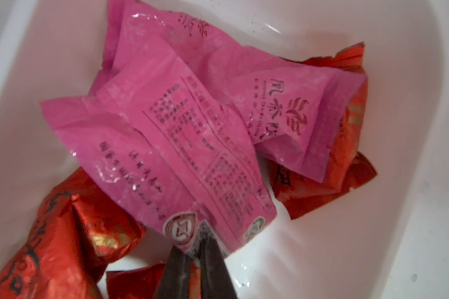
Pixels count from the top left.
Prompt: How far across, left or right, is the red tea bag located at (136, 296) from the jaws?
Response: 3.0 cm to the left

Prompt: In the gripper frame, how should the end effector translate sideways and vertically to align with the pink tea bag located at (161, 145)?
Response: 1.6 cm to the left / 4.7 cm up

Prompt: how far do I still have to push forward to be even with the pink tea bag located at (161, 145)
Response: About 0.8 cm

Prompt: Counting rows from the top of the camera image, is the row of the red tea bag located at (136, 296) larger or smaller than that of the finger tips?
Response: Larger

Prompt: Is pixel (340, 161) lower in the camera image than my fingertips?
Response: No

